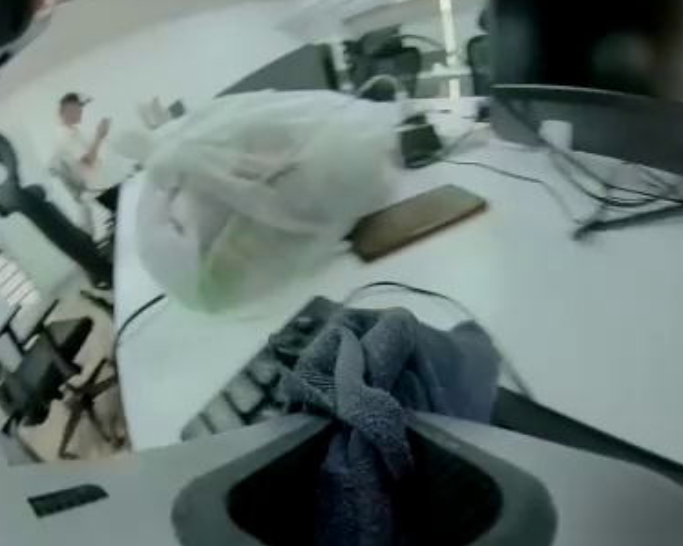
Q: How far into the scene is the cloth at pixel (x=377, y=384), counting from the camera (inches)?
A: ~3.9 inches
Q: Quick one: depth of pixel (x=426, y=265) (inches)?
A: ~9.0 inches
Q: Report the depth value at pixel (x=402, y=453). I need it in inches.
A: ~3.3 inches
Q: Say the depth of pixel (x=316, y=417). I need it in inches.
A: ~3.8 inches
